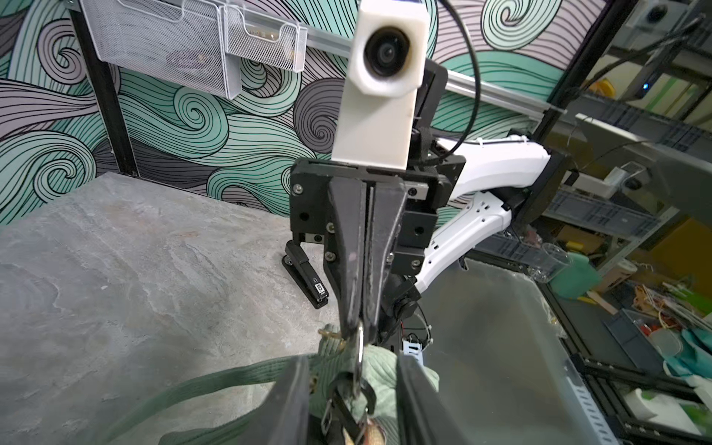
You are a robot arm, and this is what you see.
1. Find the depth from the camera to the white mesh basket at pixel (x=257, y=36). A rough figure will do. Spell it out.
Four hundred sixty millimetres
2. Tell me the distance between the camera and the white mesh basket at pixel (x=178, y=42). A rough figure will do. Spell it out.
Four hundred seventy-eight millimetres
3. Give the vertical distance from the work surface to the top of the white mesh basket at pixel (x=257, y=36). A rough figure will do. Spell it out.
Four hundred eleven millimetres
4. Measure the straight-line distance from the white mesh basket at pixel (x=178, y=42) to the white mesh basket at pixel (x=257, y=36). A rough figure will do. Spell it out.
One hundred fifty-nine millimetres
